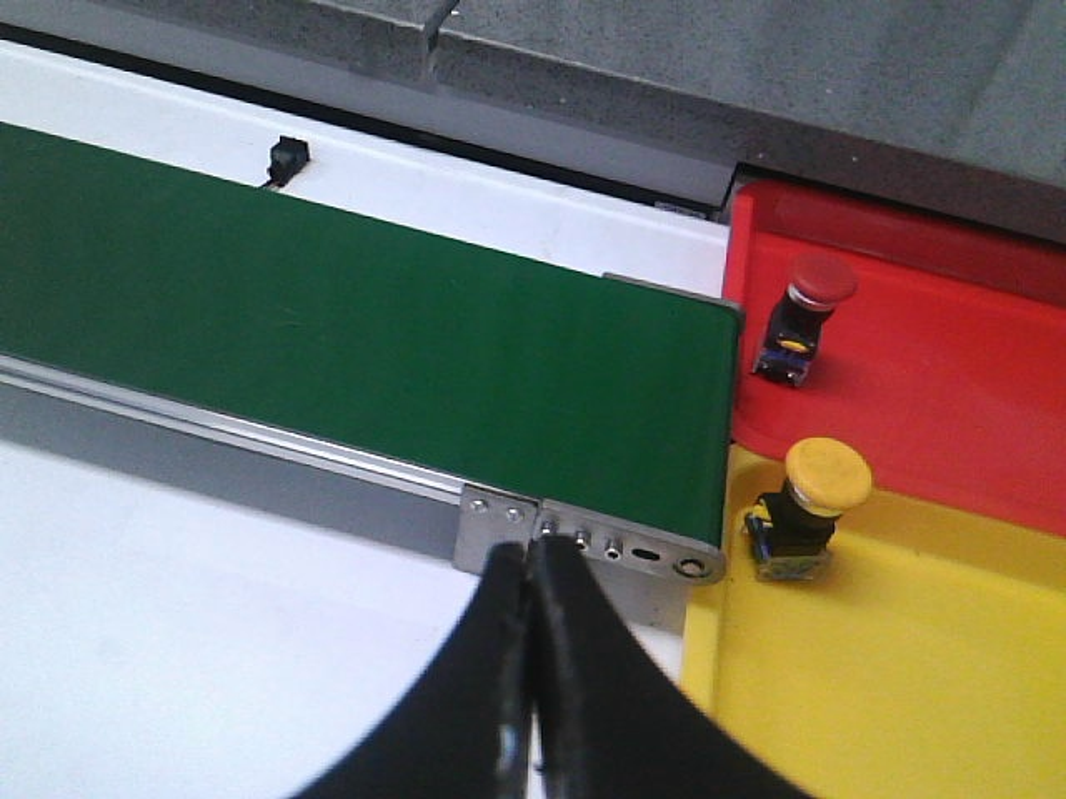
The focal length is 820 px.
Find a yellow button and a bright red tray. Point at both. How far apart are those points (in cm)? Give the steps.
Yellow button: at (830, 478), depth: about 35.8 cm
Bright red tray: at (938, 373), depth: about 51.9 cm
Offset in the image plane: about 13.5 cm
Depth offset = 51.9 - 35.8 = 16.1 cm
Straight-line distance = sqrt(offset in the image plane^2 + depth offset^2) = sqrt(13.5^2 + 16.1^2) = 21.0 cm
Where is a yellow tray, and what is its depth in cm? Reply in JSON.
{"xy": [905, 674], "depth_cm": 38.2}
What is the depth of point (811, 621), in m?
0.395
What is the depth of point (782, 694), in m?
0.369
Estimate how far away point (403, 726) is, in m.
0.071
